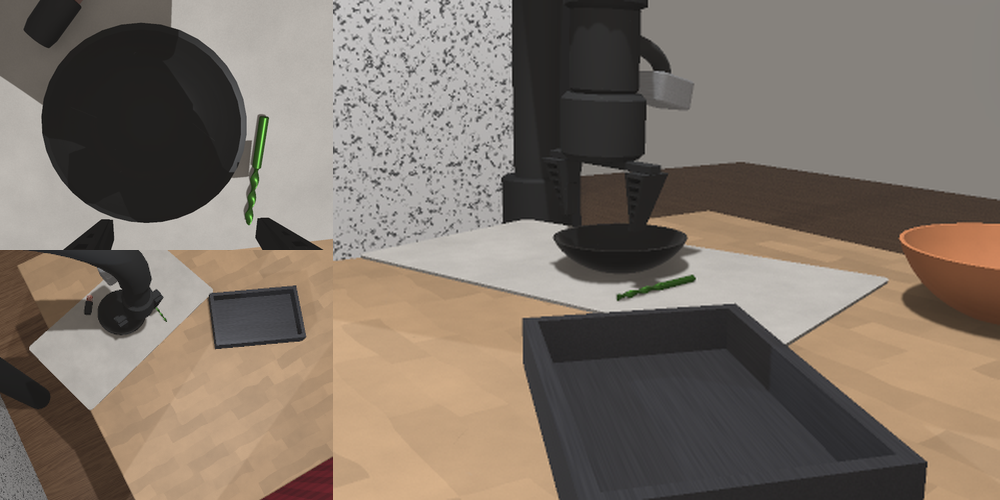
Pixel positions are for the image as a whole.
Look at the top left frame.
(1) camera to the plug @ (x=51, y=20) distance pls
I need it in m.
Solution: ~0.105 m.
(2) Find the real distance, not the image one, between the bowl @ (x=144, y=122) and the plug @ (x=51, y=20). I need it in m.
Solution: ~0.074 m.
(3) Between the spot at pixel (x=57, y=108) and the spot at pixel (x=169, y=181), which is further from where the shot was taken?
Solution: The spot at pixel (x=169, y=181).
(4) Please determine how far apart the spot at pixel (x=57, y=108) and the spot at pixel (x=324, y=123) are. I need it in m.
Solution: ~0.163 m.
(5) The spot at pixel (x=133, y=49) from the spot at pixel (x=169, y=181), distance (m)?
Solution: ~0.083 m.
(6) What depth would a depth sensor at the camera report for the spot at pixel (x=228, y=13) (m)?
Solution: ~0.115 m.
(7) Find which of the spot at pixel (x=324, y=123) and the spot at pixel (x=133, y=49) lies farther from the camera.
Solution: The spot at pixel (x=324, y=123).
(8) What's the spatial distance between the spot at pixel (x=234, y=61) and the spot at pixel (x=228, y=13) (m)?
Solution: ~0.028 m.
